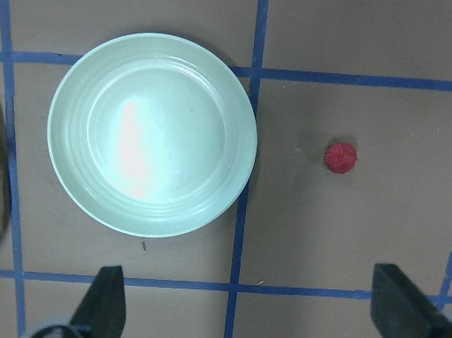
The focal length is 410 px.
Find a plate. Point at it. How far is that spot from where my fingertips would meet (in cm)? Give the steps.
Where the fingertips would meet: pixel (247, 277), depth ≈ 15.9 cm
Plate: pixel (152, 136), depth ≈ 41.4 cm
Forward = object depth − fingertip depth = 41.4 − 15.9 = 25.5 cm
Right of the fingertips ≈ -7.7 cm
Down from the fingertips ≈ -7.9 cm
Distance = √(forward² + right² + down²) = √(25.5² + (-7.7)² + (-7.9)²) = 27.8 cm
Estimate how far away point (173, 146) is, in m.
0.417
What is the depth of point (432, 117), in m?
0.416
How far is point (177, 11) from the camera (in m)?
0.387
